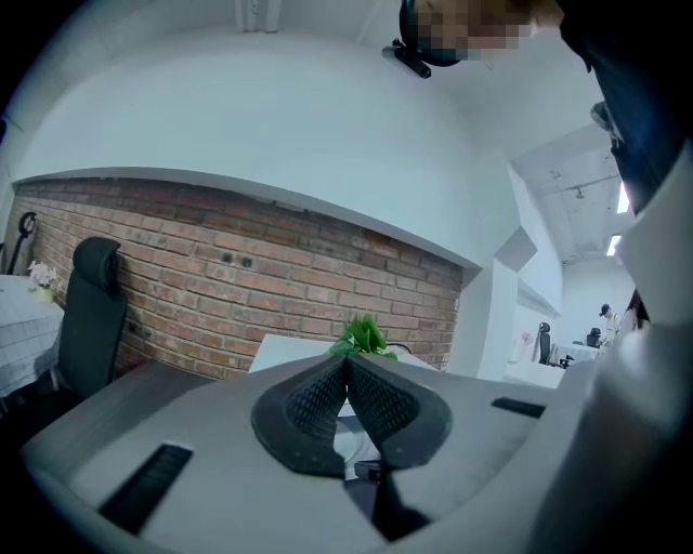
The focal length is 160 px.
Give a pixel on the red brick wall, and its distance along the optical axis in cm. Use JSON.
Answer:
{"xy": [217, 282], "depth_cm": 45.7}

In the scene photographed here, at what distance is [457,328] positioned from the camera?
785 millimetres

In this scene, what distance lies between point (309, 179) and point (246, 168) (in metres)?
0.192

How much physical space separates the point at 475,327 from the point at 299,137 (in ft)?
3.669

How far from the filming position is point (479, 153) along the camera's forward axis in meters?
0.764

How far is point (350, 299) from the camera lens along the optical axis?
0.606 meters

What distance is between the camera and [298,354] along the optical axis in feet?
1.073

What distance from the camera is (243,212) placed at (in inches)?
19.36

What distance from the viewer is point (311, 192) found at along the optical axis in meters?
0.443

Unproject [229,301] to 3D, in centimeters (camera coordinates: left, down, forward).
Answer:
(38.8, 8.7, 46.7)

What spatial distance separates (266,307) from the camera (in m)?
0.507

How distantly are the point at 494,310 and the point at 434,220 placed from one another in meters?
0.556

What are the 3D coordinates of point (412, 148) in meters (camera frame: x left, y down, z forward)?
(-0.290, -0.563, 0.590)

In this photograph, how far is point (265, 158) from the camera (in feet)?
1.315

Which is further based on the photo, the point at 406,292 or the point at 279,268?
the point at 406,292

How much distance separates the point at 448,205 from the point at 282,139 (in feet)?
2.360

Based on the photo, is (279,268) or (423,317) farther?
(423,317)

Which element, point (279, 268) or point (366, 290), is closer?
point (279, 268)

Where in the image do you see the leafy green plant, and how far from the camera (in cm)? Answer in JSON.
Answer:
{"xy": [363, 337], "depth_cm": 30.0}
